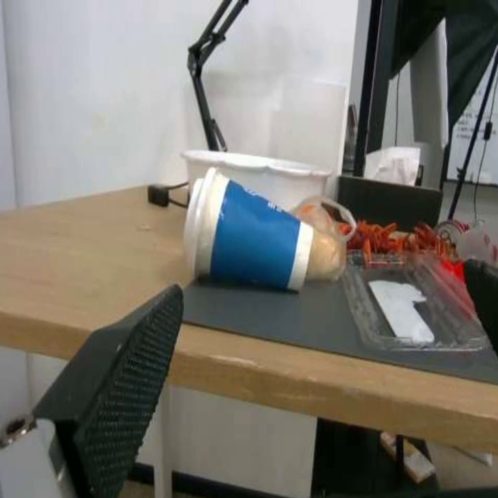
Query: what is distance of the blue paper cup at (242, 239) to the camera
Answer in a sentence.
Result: The blue paper cup at (242, 239) sits about 32.6 cm away.
